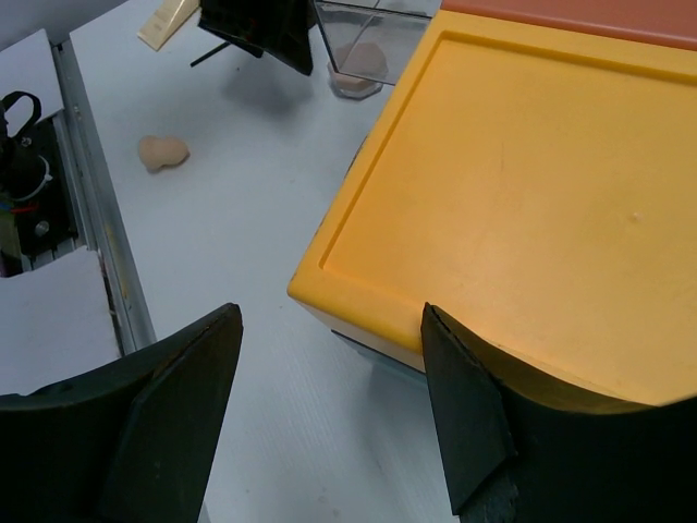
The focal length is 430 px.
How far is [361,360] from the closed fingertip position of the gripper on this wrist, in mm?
256

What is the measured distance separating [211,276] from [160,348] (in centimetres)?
37.3

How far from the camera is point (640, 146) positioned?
168 millimetres

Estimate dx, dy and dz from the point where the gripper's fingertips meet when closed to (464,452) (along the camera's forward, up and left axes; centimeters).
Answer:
(-5.1, -2.6, -3.3)

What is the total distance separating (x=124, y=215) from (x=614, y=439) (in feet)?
1.839

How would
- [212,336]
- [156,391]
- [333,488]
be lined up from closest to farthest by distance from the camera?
[156,391], [212,336], [333,488]

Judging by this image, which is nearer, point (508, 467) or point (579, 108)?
point (508, 467)

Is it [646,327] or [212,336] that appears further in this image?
[646,327]

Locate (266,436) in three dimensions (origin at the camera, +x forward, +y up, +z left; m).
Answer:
(0.389, -0.154, 0.076)

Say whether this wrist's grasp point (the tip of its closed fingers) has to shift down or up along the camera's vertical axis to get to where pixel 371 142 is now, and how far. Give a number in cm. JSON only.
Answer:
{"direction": "up", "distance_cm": 7.3}

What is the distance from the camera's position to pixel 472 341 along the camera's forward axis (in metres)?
0.108

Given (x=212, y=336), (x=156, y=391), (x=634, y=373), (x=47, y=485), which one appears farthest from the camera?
(x=634, y=373)

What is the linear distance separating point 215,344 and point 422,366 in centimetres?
9.6

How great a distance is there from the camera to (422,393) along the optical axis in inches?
14.74

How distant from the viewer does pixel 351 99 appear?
1.651 feet

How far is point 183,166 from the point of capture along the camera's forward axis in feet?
1.707

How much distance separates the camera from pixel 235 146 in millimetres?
514

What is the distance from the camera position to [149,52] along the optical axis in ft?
1.989

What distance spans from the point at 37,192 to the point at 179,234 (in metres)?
0.209

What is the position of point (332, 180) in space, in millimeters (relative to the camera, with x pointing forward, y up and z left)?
(469, 96, 18)

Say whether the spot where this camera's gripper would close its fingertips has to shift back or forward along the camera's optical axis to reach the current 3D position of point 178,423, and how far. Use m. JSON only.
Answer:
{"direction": "back", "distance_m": 0.055}

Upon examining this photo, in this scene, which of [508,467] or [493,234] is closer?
[508,467]

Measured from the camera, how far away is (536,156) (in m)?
0.176

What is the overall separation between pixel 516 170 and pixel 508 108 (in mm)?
32

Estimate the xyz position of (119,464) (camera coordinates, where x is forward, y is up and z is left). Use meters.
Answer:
(0.070, -0.033, 0.038)

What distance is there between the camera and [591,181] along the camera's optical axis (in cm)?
16.8

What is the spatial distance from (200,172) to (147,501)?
0.478 m
